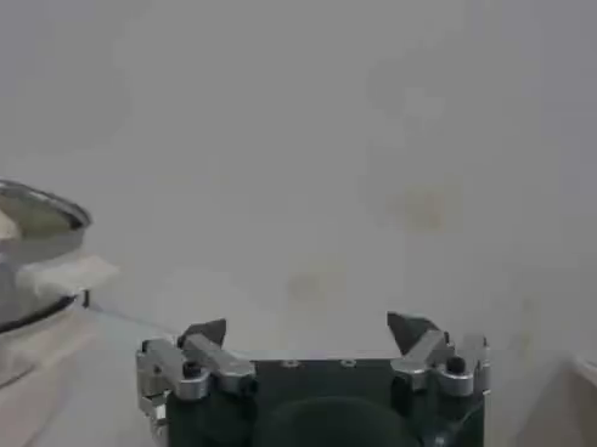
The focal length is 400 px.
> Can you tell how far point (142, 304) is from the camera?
Its depth is about 68.9 cm.
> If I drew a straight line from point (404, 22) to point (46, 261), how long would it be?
They're about 57.3 cm apart.
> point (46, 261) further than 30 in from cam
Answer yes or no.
No.
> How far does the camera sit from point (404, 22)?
It's 60.4 cm away.
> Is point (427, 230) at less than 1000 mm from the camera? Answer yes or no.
Yes.
